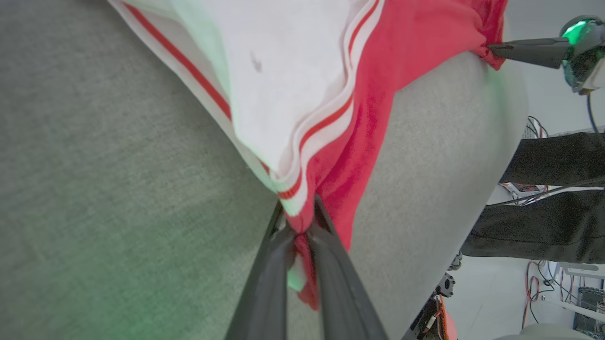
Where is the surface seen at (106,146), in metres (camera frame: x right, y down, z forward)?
(-0.082, -0.007, 0.097)

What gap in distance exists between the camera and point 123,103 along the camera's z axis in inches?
4.02

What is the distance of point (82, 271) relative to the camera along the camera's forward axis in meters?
0.09

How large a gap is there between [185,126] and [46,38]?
0.215 ft

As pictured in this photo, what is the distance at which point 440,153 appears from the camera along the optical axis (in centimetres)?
20.7

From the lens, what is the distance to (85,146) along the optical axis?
0.09 m

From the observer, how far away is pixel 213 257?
0.11 m

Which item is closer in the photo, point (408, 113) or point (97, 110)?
point (97, 110)

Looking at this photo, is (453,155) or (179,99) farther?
(453,155)

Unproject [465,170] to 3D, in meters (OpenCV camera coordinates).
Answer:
(0.163, 0.008, 0.230)

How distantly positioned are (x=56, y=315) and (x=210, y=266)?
5.9cm

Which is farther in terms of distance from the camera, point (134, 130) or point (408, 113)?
point (408, 113)

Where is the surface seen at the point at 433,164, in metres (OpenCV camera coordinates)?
(0.114, 0.002, 0.201)

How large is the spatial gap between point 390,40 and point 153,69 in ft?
0.55

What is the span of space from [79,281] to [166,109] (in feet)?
0.26

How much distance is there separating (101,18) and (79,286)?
0.379 feet

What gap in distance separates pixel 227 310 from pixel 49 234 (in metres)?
0.08

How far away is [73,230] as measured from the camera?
0.294 feet

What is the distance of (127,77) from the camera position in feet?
0.34

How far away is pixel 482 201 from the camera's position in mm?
253

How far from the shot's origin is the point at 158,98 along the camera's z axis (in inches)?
4.27
